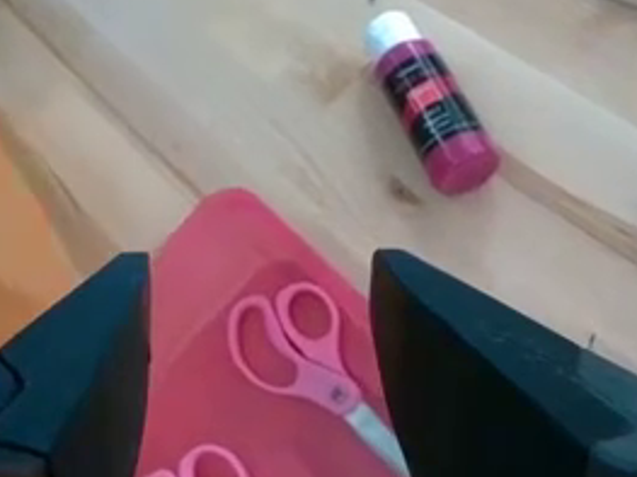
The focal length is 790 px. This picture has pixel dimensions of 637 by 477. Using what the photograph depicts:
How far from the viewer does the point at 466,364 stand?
0.083 meters

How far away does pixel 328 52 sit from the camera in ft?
1.483

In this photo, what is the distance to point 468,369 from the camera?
3.26 inches

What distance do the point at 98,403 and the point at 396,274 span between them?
44 millimetres

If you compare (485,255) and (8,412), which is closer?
(8,412)

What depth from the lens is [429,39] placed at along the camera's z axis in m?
0.435

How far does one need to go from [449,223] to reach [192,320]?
0.137 metres

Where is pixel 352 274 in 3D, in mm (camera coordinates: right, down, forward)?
(15, 17, 402)

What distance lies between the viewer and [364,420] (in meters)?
0.370

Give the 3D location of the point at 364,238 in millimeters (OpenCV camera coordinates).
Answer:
(22, -1, 406)

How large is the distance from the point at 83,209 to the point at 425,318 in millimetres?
407

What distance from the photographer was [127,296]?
0.284ft

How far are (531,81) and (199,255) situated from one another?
187 mm

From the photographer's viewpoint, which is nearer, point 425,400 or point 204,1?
point 425,400

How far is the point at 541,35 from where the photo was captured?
0.415m

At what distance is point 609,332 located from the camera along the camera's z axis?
0.359 meters

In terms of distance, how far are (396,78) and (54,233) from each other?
0.223 meters

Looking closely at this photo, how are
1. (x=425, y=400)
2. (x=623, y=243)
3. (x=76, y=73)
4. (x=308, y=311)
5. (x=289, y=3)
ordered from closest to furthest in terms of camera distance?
(x=425, y=400) → (x=623, y=243) → (x=308, y=311) → (x=289, y=3) → (x=76, y=73)

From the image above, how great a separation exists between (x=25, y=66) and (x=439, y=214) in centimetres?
31.3

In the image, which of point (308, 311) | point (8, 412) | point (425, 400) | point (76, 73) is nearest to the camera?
point (8, 412)

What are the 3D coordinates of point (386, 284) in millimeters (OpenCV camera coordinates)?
(8, 6, 104)

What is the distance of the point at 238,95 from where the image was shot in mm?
462

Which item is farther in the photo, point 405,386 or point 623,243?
point 623,243
